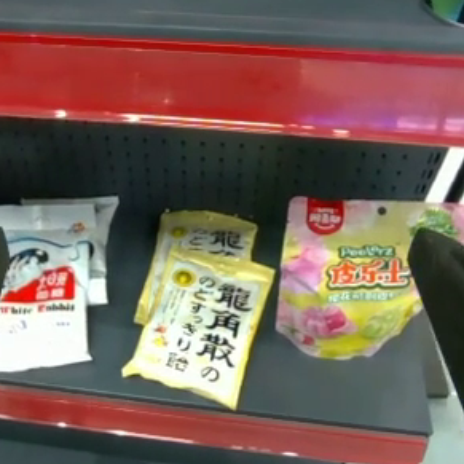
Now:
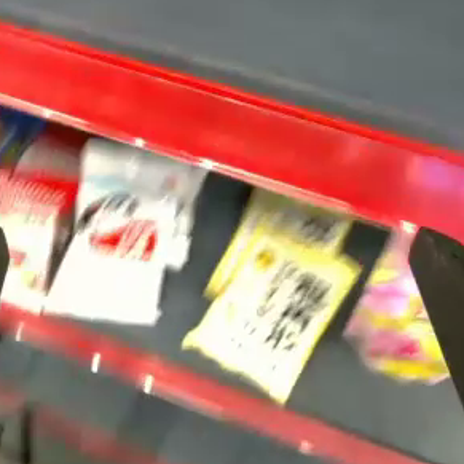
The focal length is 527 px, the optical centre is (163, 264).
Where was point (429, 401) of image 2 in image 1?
[375, 372]
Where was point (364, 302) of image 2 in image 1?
[282, 288]
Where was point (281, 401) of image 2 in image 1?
[232, 406]
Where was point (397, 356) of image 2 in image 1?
[329, 334]
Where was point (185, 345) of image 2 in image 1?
[125, 373]
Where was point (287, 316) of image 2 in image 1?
[217, 327]
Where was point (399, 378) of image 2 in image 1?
[338, 359]
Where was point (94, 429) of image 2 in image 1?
out of view
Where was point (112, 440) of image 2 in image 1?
out of view
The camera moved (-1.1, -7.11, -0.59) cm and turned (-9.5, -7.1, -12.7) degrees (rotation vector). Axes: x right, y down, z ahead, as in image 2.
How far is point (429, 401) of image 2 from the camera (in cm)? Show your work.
Same point in image 1: (375, 372)
Lens distortion: small
Corrected for the turn = (375, 372) rotated by (9.5, 7.1, 12.7) degrees = (427, 339)
Parallax in y = 339 − 401 = -62 px
Pixels from centre = 339 − 264 = 75 px
Depth = (focal length × move down − pixels from centre × move ahead) ÷ parallax = (527 × (-7.11) − 75 × (-0.59)) ÷ (-62) = (-3746.97 − (-44.25)) ÷ (-62) = -3702.72 ÷ (-62) = 59.7 cm
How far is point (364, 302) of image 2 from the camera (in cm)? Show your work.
Same point in image 1: (282, 288)
Lens distortion: small
Corrected for the turn = (282, 288) rotated by (9.5, 7.1, 12.7) degrees = (354, 234)
Parallax in y = 234 − 302 = -68 px
Pixels from centre = 234 − 264 = -30 px
Depth = (focal length × move down − pixels from centre × move ahead) ÷ parallax = (527 × (-7.11) − (-30) × (-0.59)) ÷ (-68) = (-3746.97 − 17.7) ÷ (-68) = -3764.67 ÷ (-68) = 55.4 cm
